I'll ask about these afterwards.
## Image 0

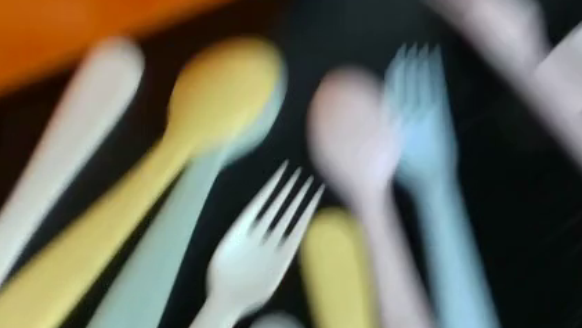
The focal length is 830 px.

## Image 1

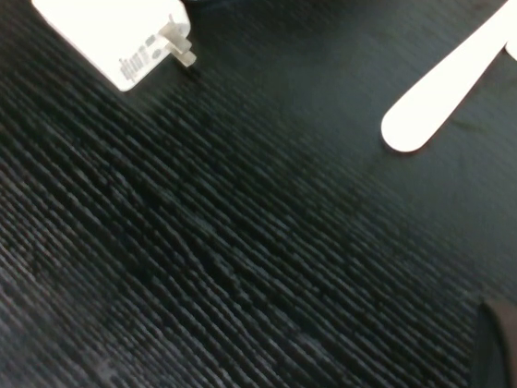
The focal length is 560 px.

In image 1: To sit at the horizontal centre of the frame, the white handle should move left.
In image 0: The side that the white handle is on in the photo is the left.
